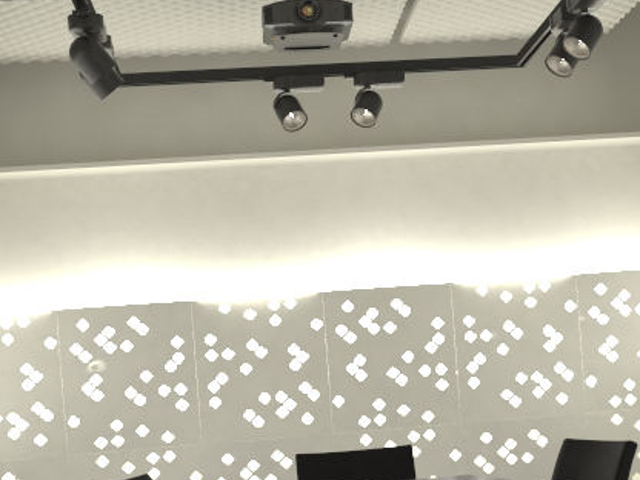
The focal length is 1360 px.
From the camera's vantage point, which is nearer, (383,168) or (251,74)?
(251,74)

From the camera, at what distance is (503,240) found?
21.3ft

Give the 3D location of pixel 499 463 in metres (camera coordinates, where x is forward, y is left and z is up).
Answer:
(6.22, -0.83, -1.03)

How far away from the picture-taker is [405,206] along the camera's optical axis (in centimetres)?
648

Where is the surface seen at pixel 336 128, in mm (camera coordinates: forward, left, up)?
(6499, -80, 518)

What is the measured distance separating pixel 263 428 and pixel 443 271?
113cm

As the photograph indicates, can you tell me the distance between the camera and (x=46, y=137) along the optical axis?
6424 mm

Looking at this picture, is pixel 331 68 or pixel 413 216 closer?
pixel 331 68

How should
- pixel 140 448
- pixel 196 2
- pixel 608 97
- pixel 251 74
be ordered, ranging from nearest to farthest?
pixel 251 74, pixel 196 2, pixel 140 448, pixel 608 97

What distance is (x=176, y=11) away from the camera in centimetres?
552

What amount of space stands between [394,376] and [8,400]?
175 centimetres

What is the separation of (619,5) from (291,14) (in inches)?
63.3

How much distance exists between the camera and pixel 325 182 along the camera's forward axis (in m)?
6.47

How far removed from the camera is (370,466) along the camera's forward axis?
473 cm

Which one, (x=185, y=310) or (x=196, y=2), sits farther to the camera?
(x=185, y=310)

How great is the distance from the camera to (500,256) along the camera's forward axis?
21.3 feet

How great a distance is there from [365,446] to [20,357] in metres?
1.60

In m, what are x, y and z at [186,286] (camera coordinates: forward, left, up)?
(6.38, 0.61, -0.22)

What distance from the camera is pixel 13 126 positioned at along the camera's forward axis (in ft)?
21.1

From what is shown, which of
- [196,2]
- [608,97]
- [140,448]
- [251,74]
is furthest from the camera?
[608,97]

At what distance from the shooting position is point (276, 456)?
6323mm

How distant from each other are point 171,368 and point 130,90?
1.30 meters

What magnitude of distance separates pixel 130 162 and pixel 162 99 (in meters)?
0.43
